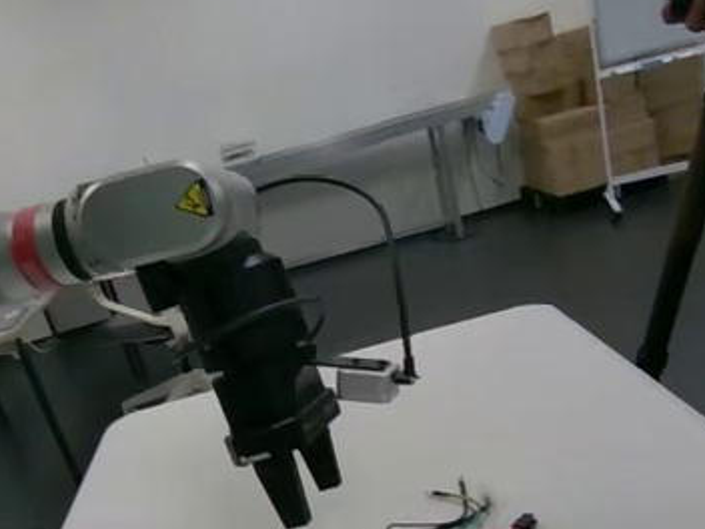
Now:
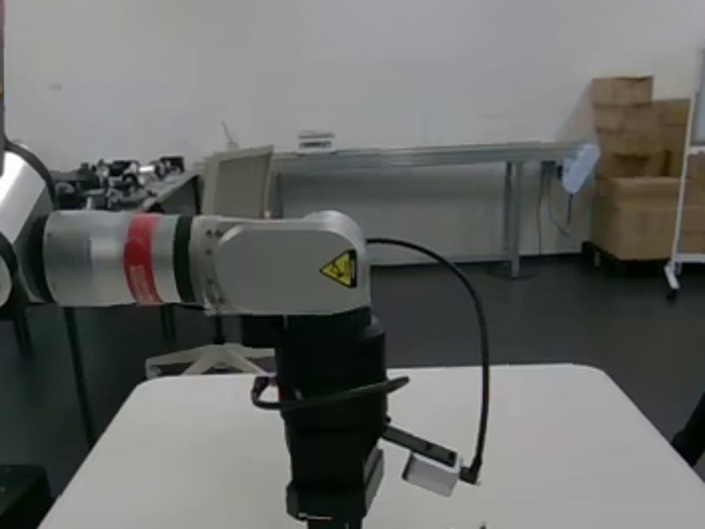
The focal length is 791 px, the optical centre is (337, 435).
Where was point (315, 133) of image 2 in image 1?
[236, 145]
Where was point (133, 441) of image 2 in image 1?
[112, 481]
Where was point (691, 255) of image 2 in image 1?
[627, 175]
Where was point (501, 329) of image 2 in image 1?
[460, 292]
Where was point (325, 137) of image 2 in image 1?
[246, 146]
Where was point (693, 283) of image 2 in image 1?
[636, 202]
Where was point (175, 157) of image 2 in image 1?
hidden
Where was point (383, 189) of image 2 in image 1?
[314, 183]
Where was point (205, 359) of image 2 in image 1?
[179, 389]
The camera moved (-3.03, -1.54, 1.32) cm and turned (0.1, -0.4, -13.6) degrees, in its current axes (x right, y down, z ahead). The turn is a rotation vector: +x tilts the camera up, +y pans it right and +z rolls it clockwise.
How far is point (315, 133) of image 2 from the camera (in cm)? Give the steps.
Match in image 1: (236, 145)
Lens distortion: small
Corrected for the turn = (236, 145) rotated by (-0.1, 0.4, 13.6) degrees = (312, 132)
Disparity in x = 312 − 315 = -3 px, too small to triangulate
Estimated depth ≈ 497.4 cm
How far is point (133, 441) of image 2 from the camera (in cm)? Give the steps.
Match in image 1: (112, 481)
Lens distortion: small
Corrected for the turn = (112, 481) rotated by (-0.1, 0.4, 13.6) degrees = (113, 429)
Disparity in x = 113 − 133 = -20 px
Pixels from centre = 113 − 337 = -224 px
Depth = (focal length × move right − pixels from centre × move ahead) ÷ disparity = (791 × (-3.03) − (-224) × 1.32) ÷ (-20) = (-2396.73 − (-295.68)) ÷ (-20) = -2101.05 ÷ (-20) = 105.1 cm
